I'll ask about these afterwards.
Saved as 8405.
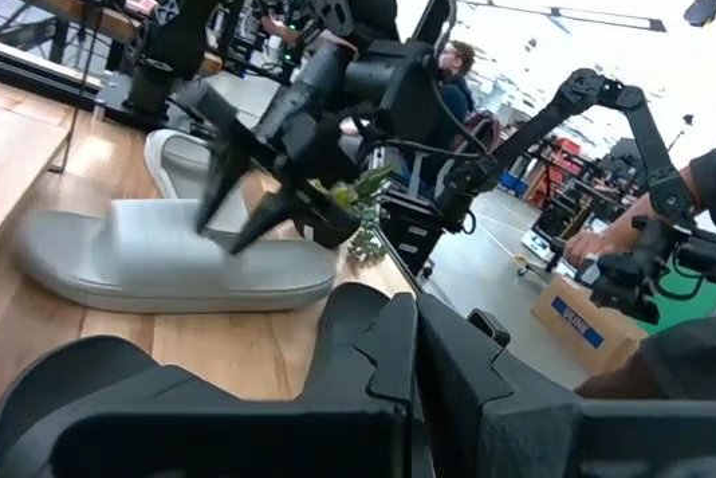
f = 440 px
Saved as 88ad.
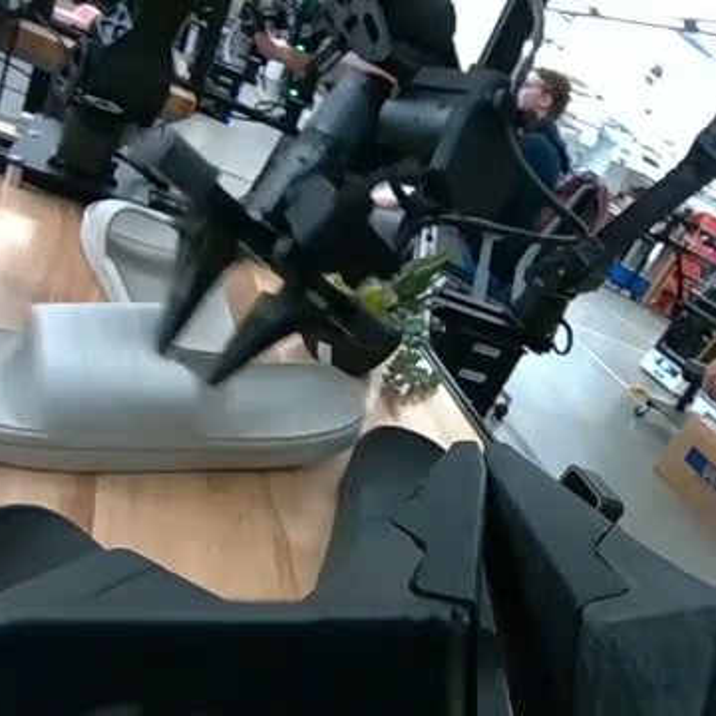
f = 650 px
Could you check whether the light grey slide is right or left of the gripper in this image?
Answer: left
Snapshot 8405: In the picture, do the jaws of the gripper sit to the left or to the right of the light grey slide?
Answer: right
